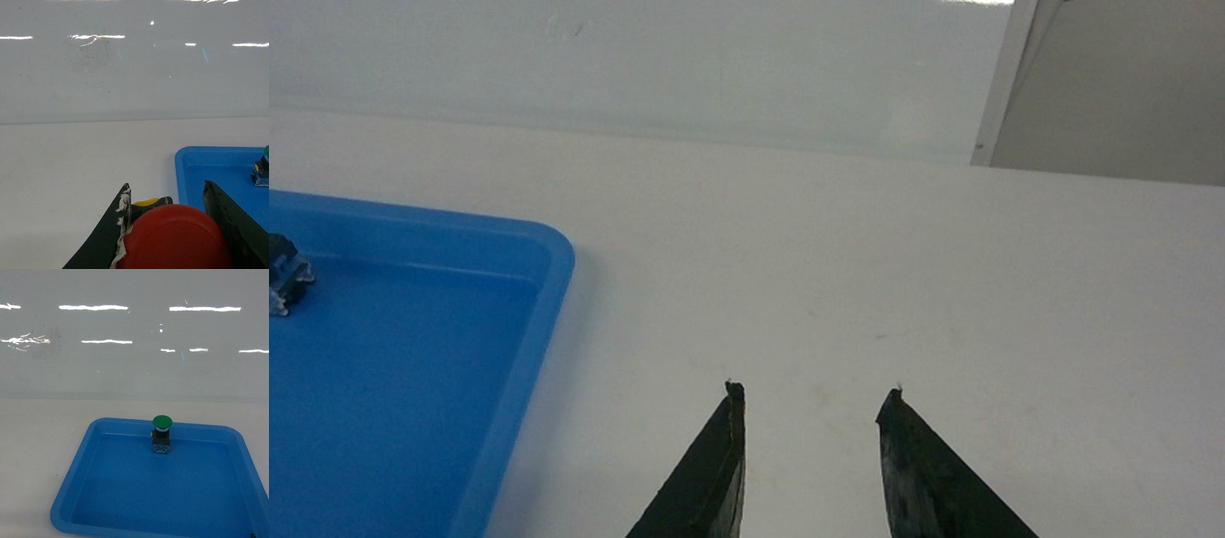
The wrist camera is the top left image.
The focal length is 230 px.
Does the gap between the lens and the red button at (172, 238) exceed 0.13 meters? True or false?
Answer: false
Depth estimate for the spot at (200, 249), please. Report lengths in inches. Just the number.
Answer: 2.7
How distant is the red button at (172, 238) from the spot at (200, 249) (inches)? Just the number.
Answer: 0.4
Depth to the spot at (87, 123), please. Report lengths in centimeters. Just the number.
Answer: 53.0
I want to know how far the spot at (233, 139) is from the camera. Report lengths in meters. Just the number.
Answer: 0.478
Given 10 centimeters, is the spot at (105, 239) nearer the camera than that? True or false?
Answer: true
